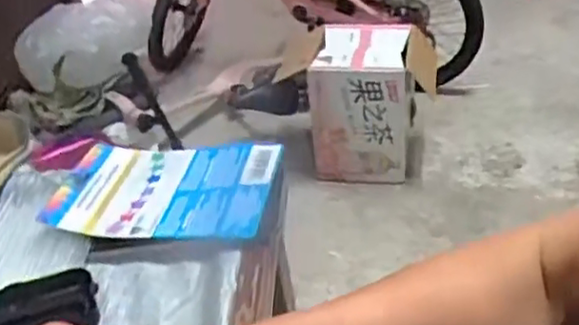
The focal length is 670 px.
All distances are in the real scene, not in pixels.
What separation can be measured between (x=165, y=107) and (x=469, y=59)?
0.873m

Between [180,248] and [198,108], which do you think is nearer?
[180,248]

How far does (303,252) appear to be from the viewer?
140.8 cm

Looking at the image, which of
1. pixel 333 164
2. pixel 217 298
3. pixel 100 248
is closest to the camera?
pixel 217 298

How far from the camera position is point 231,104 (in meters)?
1.837

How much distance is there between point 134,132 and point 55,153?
0.662 ft

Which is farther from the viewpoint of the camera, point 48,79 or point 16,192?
point 48,79

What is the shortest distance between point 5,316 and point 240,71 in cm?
150.8

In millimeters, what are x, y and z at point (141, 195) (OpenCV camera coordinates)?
(-123, 28, 559)

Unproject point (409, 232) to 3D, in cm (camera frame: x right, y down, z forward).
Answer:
(26.6, 15.4, 146.7)

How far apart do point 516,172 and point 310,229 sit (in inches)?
21.19

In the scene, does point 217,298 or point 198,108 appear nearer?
point 217,298

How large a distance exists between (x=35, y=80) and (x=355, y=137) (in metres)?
0.960

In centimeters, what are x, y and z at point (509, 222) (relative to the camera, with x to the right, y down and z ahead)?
(49.3, 13.5, 148.6)

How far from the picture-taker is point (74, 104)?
6.326 ft

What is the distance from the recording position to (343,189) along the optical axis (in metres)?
1.573

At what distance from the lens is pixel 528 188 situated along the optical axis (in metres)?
1.562

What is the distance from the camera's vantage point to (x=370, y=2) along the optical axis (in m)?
1.844

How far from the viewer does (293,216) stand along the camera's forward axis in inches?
57.63

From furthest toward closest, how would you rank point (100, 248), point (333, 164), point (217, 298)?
point (333, 164) > point (100, 248) > point (217, 298)

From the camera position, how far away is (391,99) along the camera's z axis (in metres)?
1.498

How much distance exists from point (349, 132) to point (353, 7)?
0.444 metres

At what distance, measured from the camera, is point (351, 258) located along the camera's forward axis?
1428 millimetres
